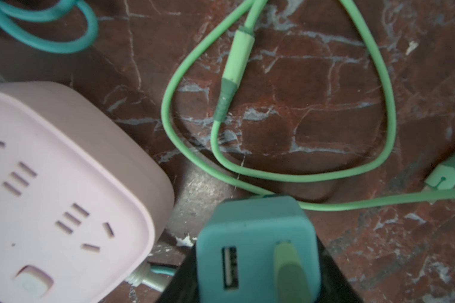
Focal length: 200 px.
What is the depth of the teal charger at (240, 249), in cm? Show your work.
Actual size ≈ 4.0 cm
Opposite edges: (196, 249), (317, 249)
Size in pixels = 317 − 196 = 121 px
Distance from the camera = focal length × actual size / size in pixels = 200 × 4.0 / 121 = 6.6 cm
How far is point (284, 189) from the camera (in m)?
0.122
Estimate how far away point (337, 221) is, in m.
0.129
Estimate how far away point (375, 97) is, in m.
0.107
